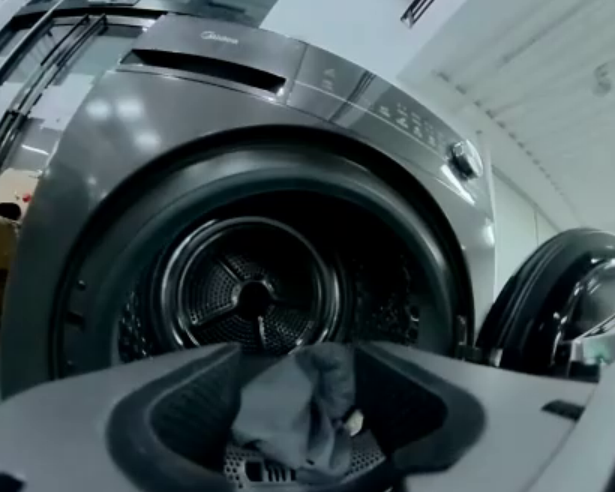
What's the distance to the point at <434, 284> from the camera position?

It's roughly 0.27 meters from the lens.

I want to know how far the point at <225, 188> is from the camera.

0.19 meters.

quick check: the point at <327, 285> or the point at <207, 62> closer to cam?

Should be the point at <207, 62>.

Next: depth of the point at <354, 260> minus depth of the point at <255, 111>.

0.49 meters farther.

